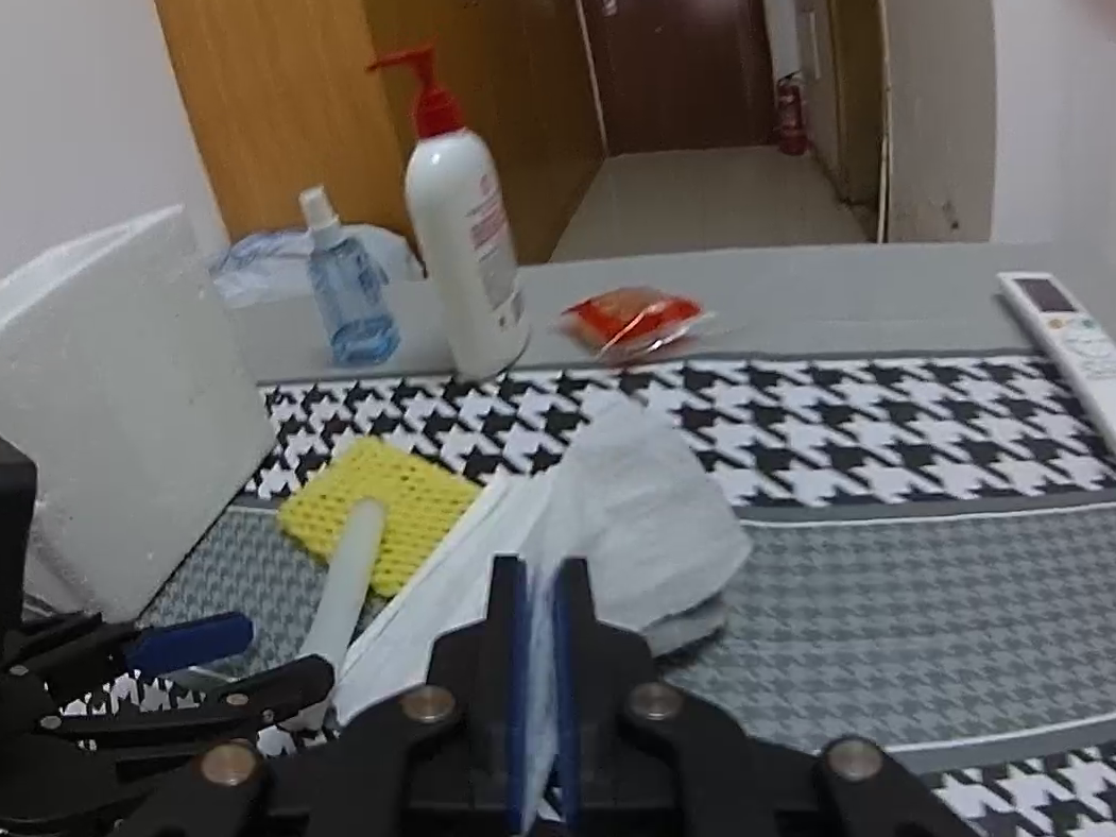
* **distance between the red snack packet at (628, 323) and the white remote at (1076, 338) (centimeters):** 27
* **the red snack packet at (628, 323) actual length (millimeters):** 75
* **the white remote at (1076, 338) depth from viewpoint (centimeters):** 28
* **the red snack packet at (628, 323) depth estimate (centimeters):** 37
